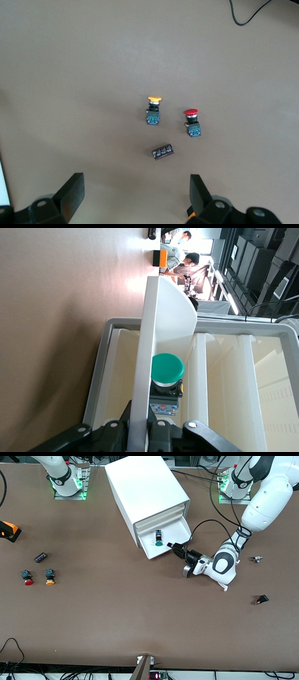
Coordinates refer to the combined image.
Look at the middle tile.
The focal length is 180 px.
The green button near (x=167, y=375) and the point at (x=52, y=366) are 10.7cm apart.
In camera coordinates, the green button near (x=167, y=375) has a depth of 17.7cm.
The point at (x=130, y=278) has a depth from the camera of 44.9cm.
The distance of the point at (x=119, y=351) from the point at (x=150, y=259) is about 64.9cm.
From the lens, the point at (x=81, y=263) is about 19.8cm away.
